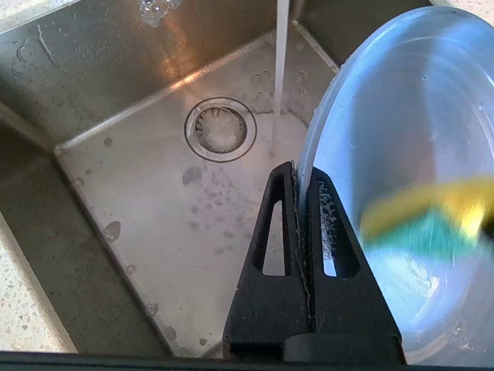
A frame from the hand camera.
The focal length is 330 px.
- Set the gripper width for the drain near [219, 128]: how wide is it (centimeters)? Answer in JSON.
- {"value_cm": 11.6}
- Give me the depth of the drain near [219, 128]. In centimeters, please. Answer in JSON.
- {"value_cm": 54.6}
